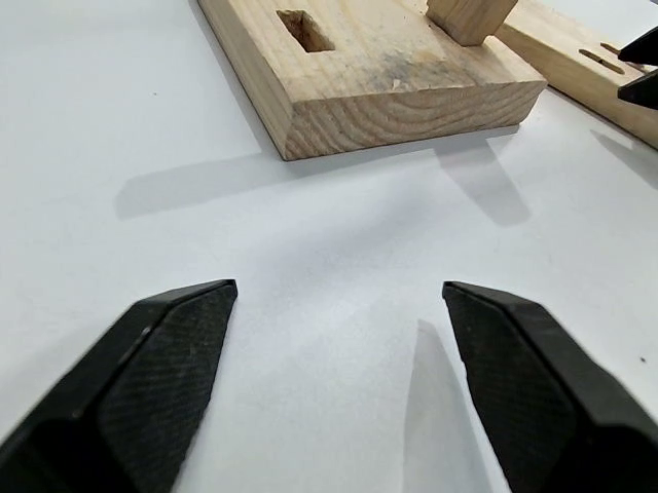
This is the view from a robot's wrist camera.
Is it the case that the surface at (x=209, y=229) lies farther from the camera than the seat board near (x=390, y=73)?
no
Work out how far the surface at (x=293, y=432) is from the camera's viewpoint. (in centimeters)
8.3 cm
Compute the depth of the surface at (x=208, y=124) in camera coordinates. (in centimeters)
14.1 cm
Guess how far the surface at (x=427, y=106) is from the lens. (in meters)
0.147 m
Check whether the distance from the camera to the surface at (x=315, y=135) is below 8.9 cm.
no
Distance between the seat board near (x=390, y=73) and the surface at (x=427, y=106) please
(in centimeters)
2.3 cm
